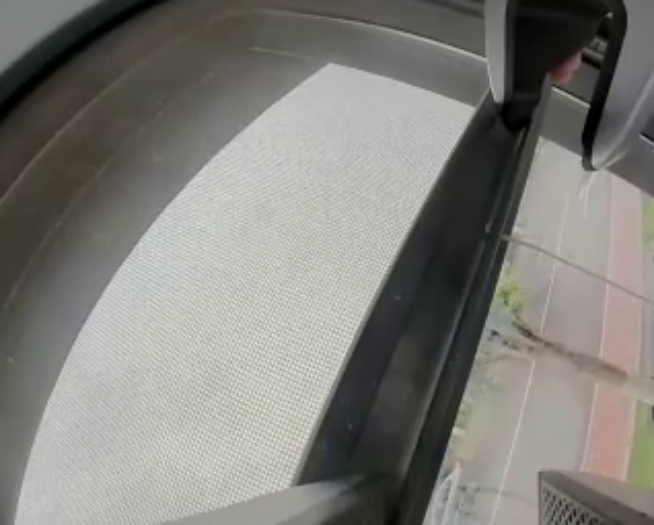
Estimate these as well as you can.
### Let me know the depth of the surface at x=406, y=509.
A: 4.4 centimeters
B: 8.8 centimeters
B

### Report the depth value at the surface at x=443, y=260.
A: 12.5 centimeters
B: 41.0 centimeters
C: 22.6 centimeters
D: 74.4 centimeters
A

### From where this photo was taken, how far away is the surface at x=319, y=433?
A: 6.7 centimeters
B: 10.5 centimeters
B

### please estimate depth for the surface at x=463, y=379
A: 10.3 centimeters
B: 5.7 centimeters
A

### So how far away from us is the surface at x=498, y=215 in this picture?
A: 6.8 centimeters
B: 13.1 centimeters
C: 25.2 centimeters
B

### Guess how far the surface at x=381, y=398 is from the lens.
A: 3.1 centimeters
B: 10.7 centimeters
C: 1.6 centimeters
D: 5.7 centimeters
B

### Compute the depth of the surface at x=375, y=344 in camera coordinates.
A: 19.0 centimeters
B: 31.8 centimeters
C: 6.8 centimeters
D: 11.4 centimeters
D

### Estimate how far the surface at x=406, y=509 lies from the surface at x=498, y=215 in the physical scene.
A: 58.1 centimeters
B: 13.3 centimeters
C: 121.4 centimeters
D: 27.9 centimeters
B

